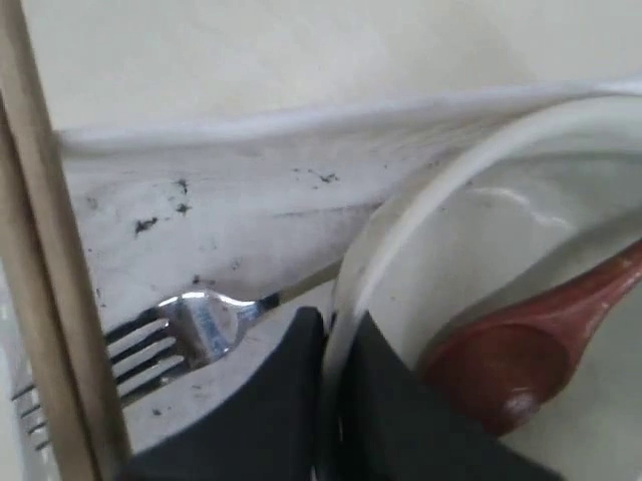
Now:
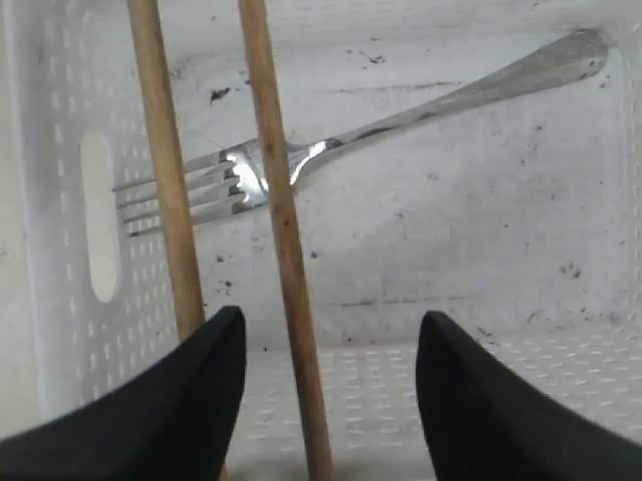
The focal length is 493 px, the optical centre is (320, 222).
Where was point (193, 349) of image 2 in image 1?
on the gripper
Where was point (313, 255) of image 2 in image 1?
hidden
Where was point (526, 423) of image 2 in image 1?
on the gripper
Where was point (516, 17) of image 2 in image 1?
[479, 128]
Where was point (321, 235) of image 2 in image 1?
hidden
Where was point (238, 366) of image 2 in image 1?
on the gripper
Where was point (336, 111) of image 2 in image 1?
[285, 238]
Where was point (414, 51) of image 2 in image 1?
[370, 167]
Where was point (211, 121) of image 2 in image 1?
[137, 257]
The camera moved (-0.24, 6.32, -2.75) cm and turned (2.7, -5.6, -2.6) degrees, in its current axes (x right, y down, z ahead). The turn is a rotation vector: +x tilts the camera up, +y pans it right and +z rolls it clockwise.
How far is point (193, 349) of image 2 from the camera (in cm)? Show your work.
Same point in image 1: it moves with the camera, so can't triangulate
Estimated depth ≈ 9.2 cm
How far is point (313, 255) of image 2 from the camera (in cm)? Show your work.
Same point in image 1: hidden, so can't triangulate
Estimated depth ≈ 22.0 cm
